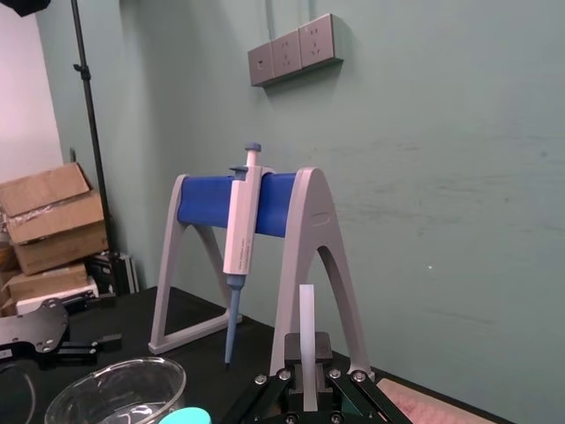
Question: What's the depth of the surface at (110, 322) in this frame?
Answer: I'd say 26.6 inches.

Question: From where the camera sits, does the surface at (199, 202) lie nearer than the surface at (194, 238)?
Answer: yes

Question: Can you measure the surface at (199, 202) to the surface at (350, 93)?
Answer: The distance is about 16.8 inches.

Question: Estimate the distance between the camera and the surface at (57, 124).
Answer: About 91.0 inches from the camera.

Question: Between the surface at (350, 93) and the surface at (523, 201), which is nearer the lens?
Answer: Should be the surface at (523, 201).

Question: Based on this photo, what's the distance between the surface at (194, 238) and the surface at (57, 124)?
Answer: Estimated: 67.6 inches.

